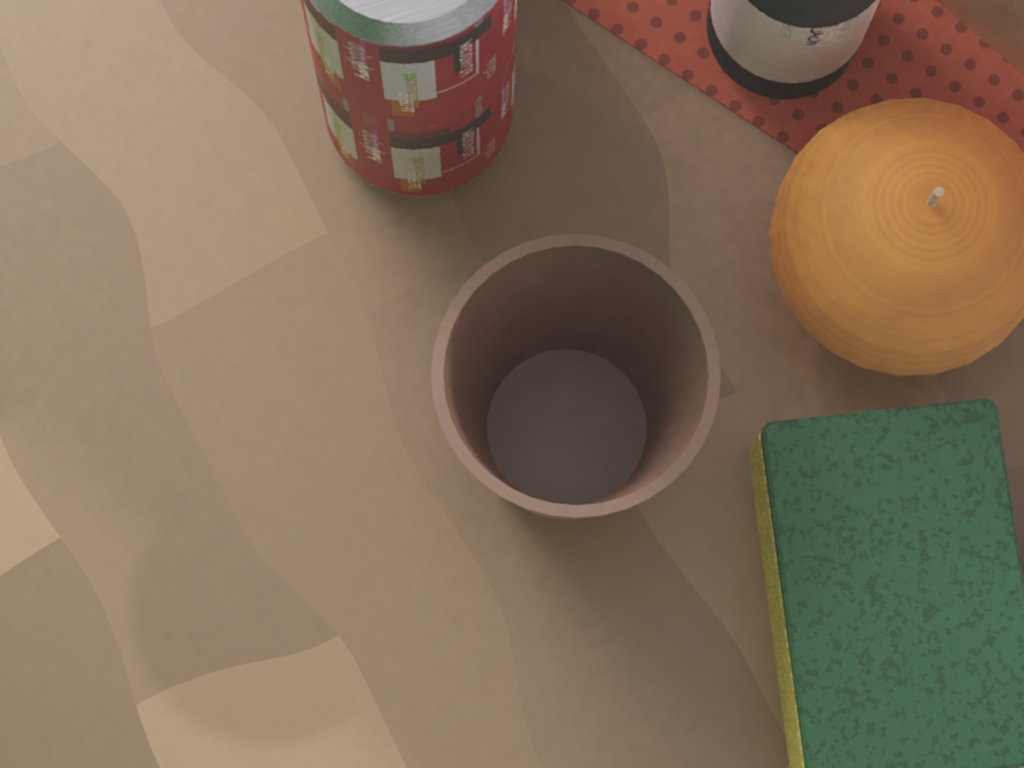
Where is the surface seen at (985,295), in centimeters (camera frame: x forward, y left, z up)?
(63.1, -12.0, 2.3)

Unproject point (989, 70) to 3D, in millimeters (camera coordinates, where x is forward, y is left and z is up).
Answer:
(704, -136, 89)

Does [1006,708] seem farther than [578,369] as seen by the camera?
No

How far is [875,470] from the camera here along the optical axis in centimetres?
64.5

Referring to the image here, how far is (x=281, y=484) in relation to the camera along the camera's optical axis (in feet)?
2.230

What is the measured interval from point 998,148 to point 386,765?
229 millimetres

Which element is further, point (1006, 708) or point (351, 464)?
point (351, 464)

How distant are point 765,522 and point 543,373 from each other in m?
0.075

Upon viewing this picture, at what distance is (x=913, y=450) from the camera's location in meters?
0.646

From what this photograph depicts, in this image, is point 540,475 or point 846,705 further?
point 540,475

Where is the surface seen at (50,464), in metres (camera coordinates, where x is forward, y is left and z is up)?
(0.680, 0.127, -0.022)

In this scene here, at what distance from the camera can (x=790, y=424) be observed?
647 millimetres

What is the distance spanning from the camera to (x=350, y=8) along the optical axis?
56.6cm

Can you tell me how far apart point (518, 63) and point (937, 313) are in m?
0.149

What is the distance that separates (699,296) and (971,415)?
0.285 ft

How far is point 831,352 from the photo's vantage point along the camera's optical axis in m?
0.662

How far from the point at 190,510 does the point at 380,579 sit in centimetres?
5.5

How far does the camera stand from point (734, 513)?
679 millimetres

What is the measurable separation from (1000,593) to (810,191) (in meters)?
0.114

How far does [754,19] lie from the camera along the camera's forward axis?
652 mm

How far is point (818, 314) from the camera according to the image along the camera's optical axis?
64.4cm
